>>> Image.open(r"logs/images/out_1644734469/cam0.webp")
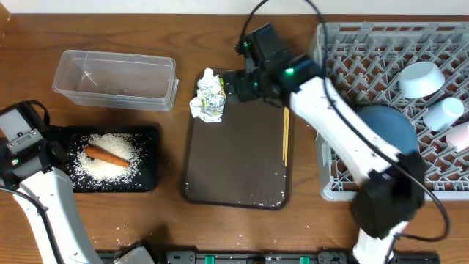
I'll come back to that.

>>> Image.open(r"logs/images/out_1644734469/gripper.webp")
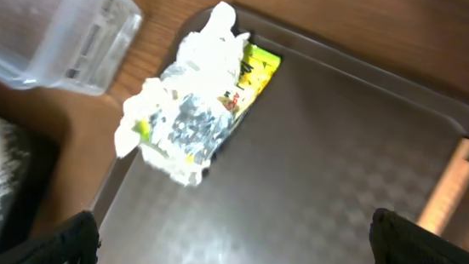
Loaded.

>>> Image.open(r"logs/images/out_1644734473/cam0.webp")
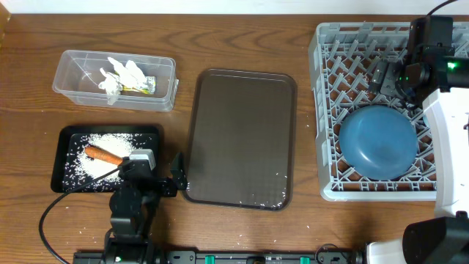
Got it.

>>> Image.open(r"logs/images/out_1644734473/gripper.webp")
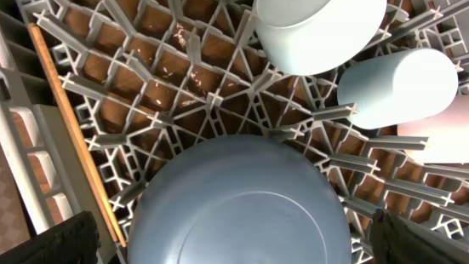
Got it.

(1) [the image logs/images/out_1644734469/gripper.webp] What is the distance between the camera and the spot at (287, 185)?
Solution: about 0.258m
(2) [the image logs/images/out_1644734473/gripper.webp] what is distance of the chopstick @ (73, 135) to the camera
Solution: about 0.277m
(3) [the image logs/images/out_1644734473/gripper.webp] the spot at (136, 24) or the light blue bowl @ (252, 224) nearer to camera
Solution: the light blue bowl @ (252, 224)
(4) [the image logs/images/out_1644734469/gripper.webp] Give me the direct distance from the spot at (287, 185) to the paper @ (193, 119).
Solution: about 0.108m
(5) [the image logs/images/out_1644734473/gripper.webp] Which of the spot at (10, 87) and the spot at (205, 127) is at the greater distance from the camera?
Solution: the spot at (205, 127)
